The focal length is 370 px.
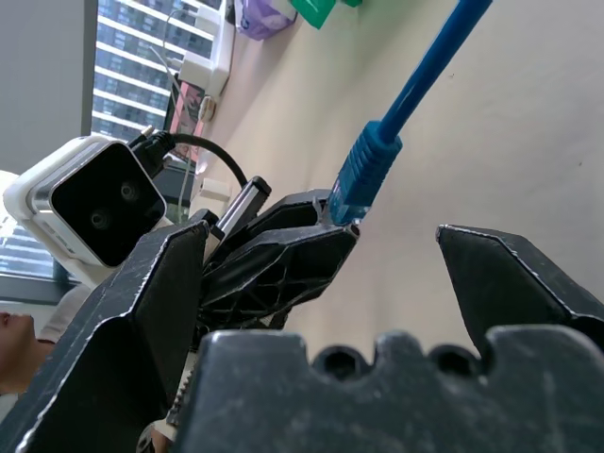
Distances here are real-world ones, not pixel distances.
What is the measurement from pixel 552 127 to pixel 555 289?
72 millimetres

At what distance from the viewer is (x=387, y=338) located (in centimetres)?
5.6

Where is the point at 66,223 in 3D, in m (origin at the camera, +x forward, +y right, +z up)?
(0.128, -0.079, 0.001)

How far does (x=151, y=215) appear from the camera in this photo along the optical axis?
155 mm

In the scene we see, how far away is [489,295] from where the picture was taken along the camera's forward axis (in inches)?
3.17

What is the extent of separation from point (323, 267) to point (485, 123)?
0.08 meters

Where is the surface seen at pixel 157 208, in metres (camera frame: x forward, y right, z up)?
(0.157, -0.059, 0.007)

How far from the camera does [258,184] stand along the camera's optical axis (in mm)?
175

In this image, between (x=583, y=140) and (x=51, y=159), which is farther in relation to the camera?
(x=51, y=159)

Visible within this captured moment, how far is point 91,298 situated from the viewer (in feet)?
0.21

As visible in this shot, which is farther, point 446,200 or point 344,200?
point 446,200

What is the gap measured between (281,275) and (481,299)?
54 millimetres

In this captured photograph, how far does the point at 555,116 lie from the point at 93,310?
13.3 cm

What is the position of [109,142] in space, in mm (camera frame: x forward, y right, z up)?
(143, -72, 32)

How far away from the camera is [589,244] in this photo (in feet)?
0.32

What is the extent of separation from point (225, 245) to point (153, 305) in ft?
0.30

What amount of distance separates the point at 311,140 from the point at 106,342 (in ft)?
0.80

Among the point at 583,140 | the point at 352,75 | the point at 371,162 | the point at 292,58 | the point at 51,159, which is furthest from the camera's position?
the point at 292,58

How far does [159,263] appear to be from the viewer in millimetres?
69

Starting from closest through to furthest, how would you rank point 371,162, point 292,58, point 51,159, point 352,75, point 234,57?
point 371,162
point 51,159
point 352,75
point 292,58
point 234,57

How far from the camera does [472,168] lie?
0.450ft

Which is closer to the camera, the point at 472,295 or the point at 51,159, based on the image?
the point at 472,295

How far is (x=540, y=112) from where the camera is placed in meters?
0.12
